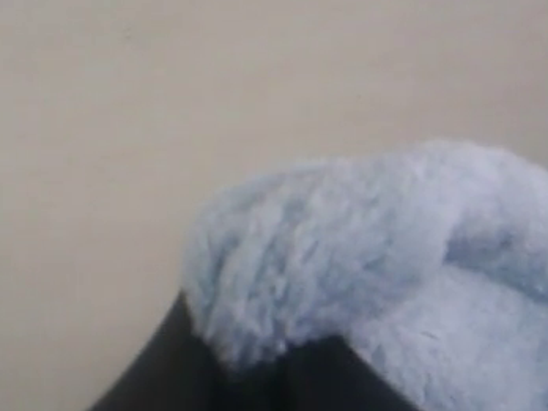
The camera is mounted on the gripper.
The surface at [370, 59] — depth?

roughly 31.2 cm

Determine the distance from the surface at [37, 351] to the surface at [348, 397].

roughly 28.1 cm

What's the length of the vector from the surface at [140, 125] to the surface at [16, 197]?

roughly 6.9 cm

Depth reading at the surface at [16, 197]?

roughly 35.3 cm

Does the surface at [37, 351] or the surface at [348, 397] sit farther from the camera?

the surface at [37, 351]

